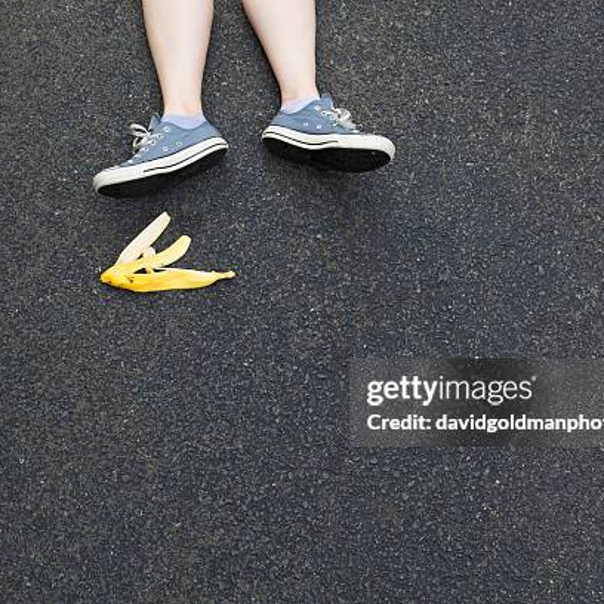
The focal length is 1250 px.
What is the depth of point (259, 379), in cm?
221.0
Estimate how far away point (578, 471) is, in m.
2.179
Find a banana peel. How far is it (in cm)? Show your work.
Location: (157, 264)
Edges: (104, 271), (236, 274)
Apparent size = √((236 − 104)² + (274 − 271)²) = 132 px
True size ≈ 23.5 cm
Depth = focal length × true size ÷ apparent size = 1250 × 23.5 ÷ 132 = 222.5 cm
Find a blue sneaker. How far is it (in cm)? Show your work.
Location: (162, 157)
Edges: (95, 185), (219, 133)
Apparent size = √((219 − 95)² + (185 − 133)²) = 134 px
True size ≈ 23.6 cm
Depth = focal length × true size ÷ apparent size = 1250 × 23.6 ÷ 134 = 220.1 cm
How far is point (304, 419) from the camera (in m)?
2.196
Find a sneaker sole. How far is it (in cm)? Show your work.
Location: (160, 170)
Edges: (95, 190), (227, 147)
Apparent size = √((227 − 95)² + (190 − 147)²) = 139 px
True size ≈ 24.2 cm
Depth = focal length × true size ÷ apparent size = 1250 × 24.2 ÷ 139 = 217.6 cm
